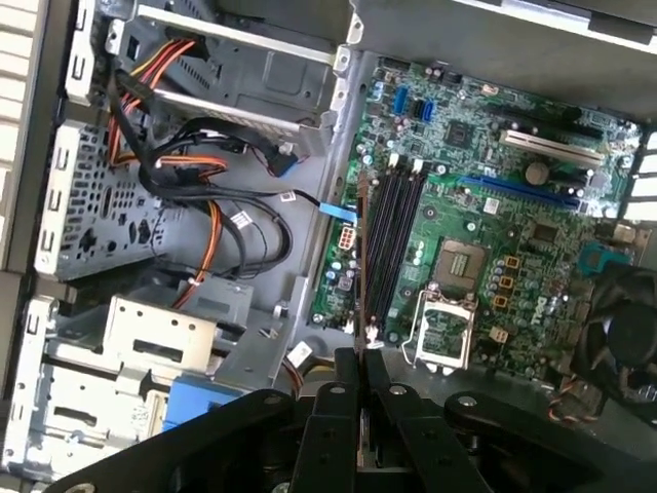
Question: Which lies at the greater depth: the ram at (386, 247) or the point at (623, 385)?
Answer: the ram at (386, 247)

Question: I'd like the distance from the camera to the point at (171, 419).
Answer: approx. 22.2 cm

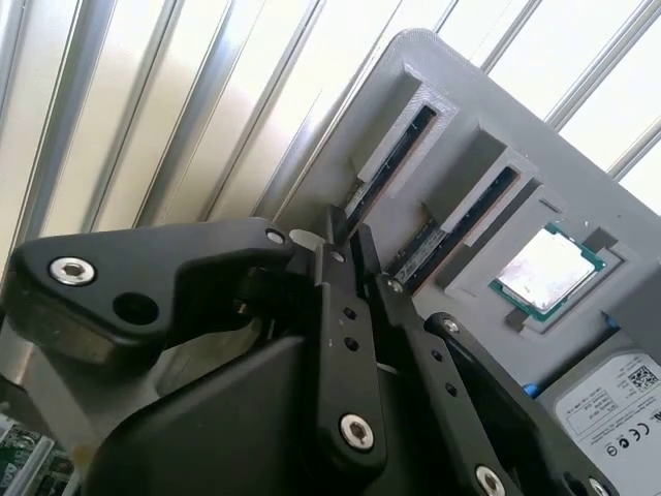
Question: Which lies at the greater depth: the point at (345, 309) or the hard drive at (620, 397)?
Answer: the hard drive at (620, 397)

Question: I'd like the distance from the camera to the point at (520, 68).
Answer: approx. 14.7 cm

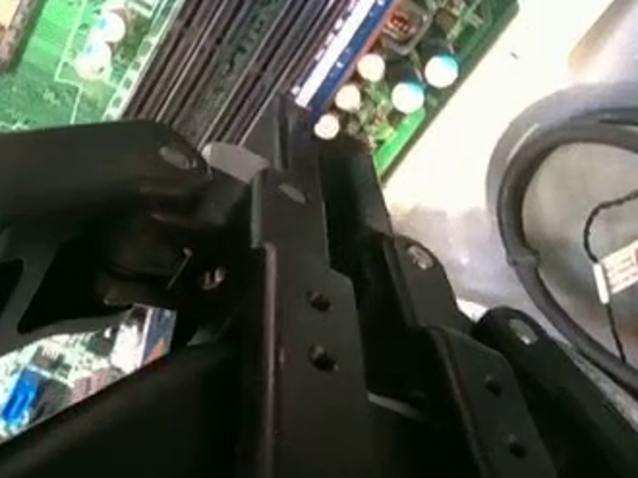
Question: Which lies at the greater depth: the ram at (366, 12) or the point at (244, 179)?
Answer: the ram at (366, 12)

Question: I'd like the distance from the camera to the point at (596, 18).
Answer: approx. 18.5 cm

